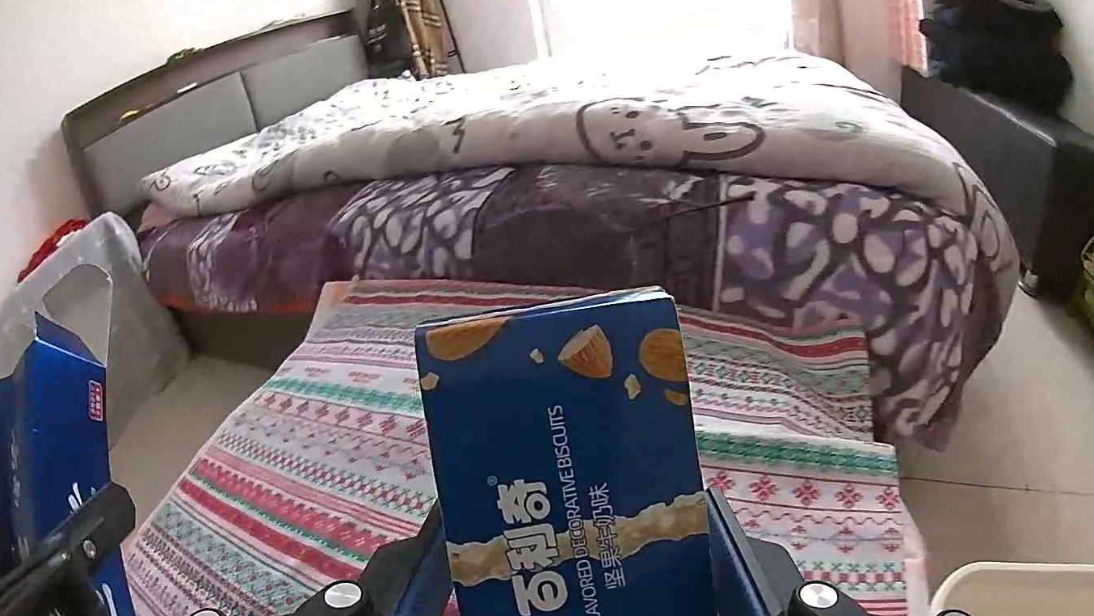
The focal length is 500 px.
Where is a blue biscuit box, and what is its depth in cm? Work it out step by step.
Pixel: (577, 496)
Edge pixels: (444, 538), (706, 495)
Apparent span = √((706 - 444)² + (538 - 495)²) = 266 px
Real span ≈ 5.4 cm
Distance = focal length × real span / apparent span = 500 × 5.4 / 266 = 10.2 cm
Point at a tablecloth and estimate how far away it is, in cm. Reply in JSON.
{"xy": [326, 432], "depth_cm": 39.4}
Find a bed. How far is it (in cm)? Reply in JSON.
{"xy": [585, 189], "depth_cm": 50.2}
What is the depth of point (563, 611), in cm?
9.4
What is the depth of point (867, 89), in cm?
75.9
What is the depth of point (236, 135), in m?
1.382
